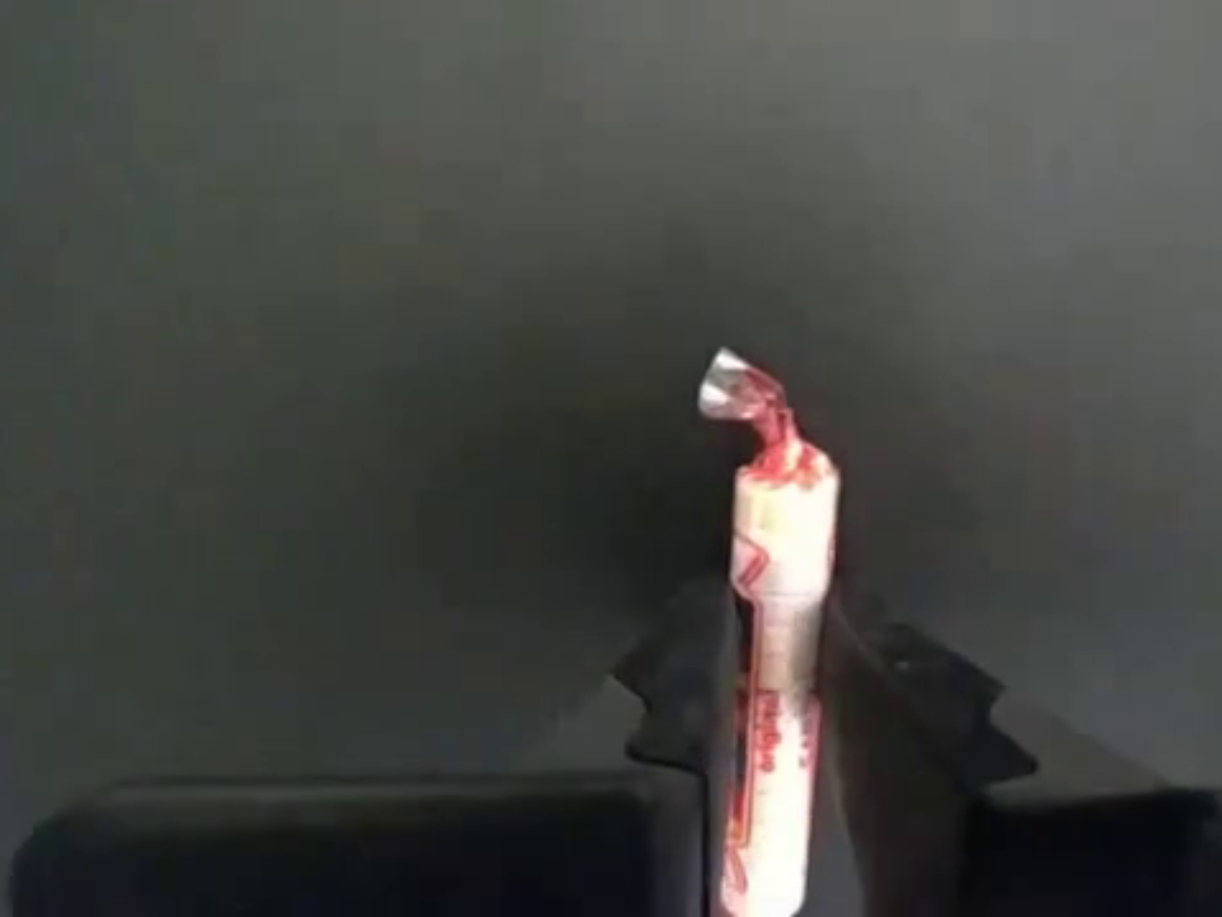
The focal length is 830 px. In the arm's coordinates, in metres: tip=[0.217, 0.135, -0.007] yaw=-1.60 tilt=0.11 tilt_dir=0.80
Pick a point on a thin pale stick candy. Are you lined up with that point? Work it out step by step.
Thin pale stick candy: pixel (780, 546)
Spot straight below the gripper: (788, 602)
Gap right in the picture: about -0.001 m
Gap up in the picture: about 0.014 m
Picture right, in the arm's axes = (cos(yaw), sin(yaw)) = (cos(-1.60), sin(-1.60)) = (-0.029, -1.000)
Picture up, in the arm's axes = (-sin(yaw), cos(yaw)) = (1.000, -0.029)
Move = gap right * picture right + gap up * picture up = -0.001 * (-0.029, -1.000) + 0.014 * (1.000, -0.029) = (0.014, 0.001) m
Goal = tip + move = (0.217, 0.135) + (0.014, 0.001) = (0.231, 0.136) m
Distance to move = sqrt(0.014^2 + 0.001^2) = 0.014 m
Lined up (within 0.02 m)? 0.014 < 0.02, so yes
